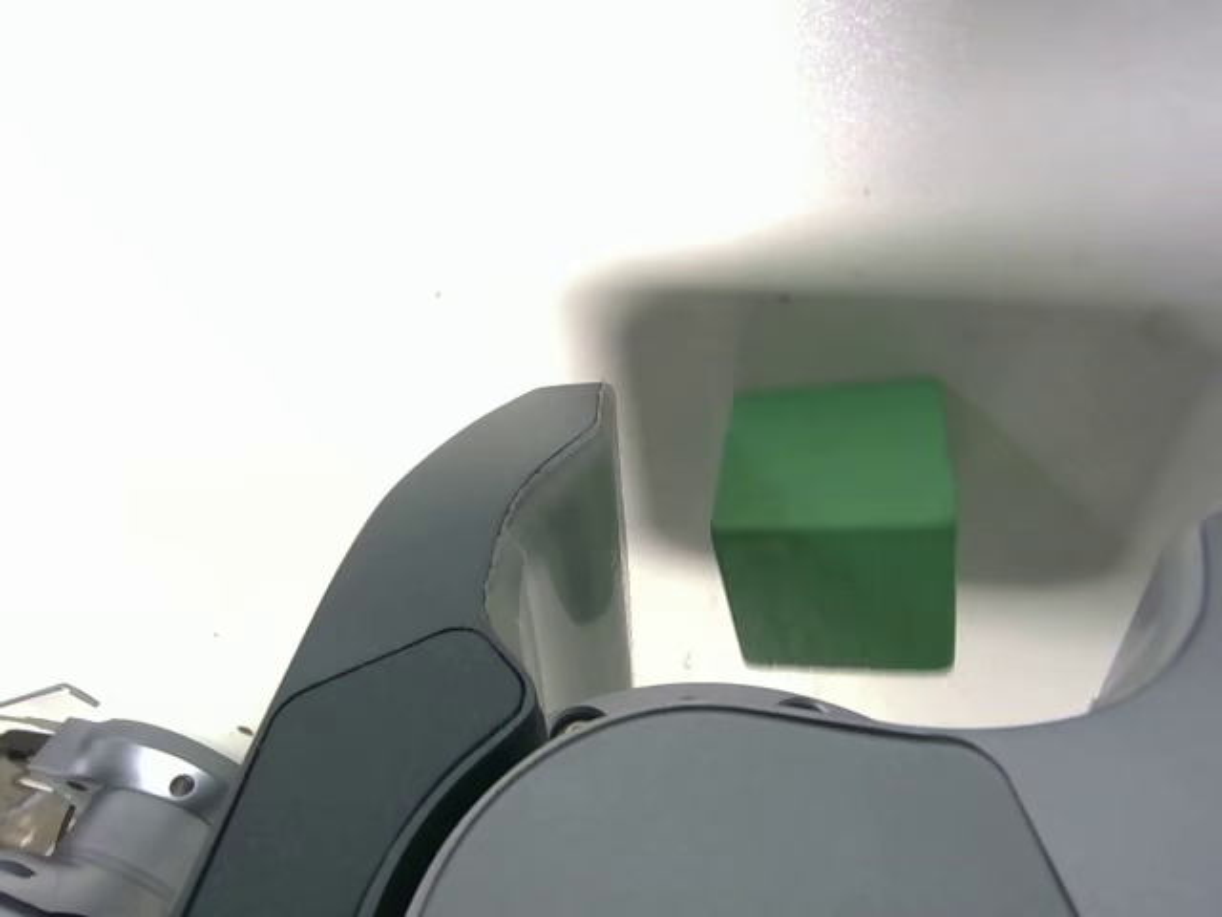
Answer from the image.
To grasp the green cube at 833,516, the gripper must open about 0.04 meters.
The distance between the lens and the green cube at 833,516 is 0.12 meters.
